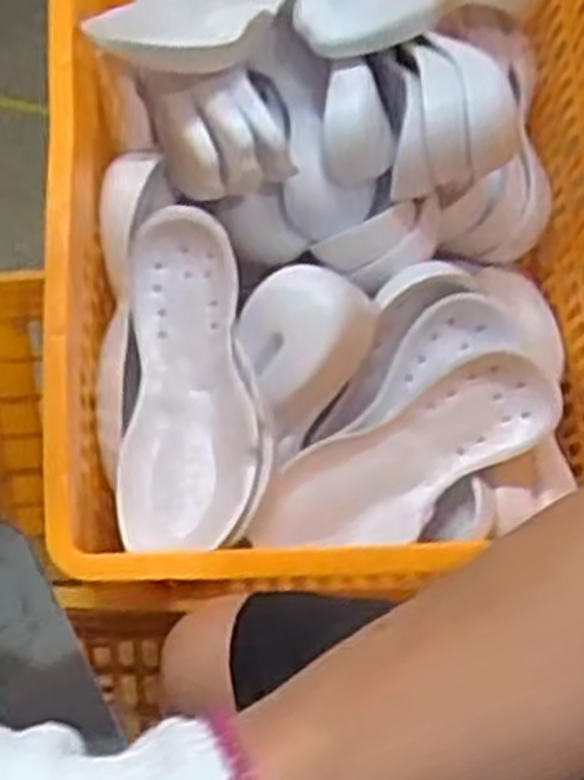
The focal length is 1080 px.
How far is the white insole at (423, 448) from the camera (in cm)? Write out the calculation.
Endpoints: (251, 543), (551, 383)
Physical size ≈ 29.3 cm
Size in the image = √((551 − 251)² + (543 − 383)²) = 340 px
Distance from the camera = focal length × physical size / size in the image = 1080 × 29.3 / 340 = 93.1 cm
